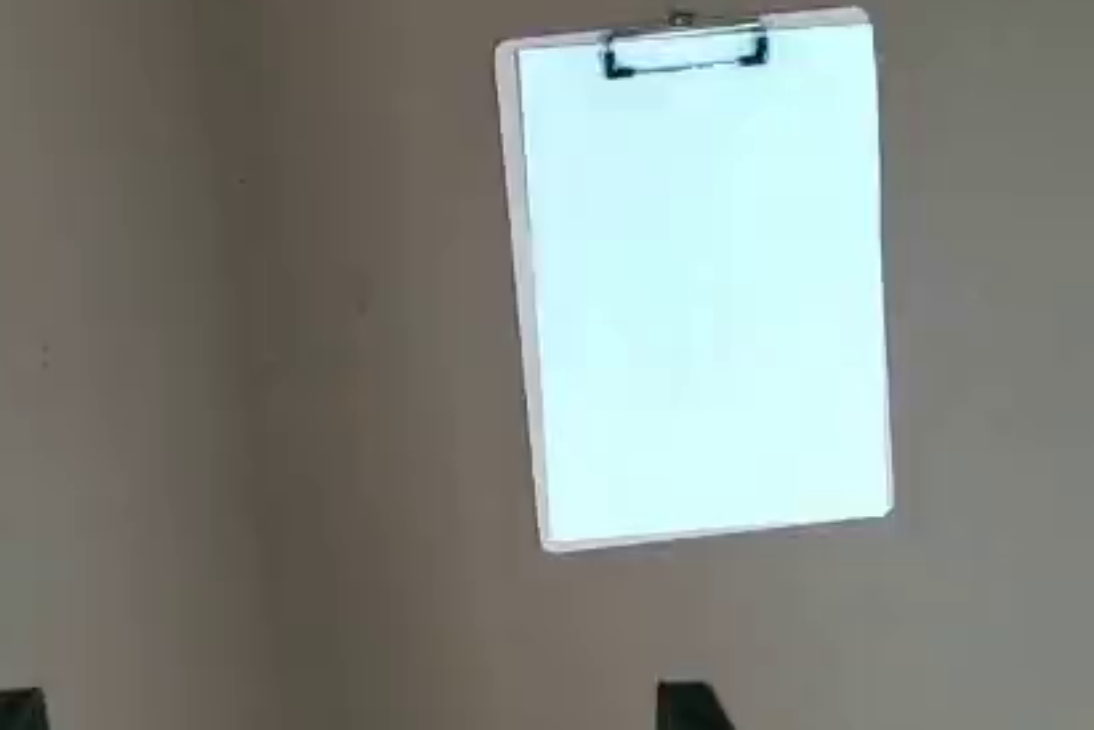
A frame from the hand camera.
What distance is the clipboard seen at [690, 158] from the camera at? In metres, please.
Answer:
0.603 m.
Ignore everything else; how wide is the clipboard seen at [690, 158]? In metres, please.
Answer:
0.219 m.
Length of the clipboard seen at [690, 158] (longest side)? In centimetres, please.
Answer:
31.1 cm.
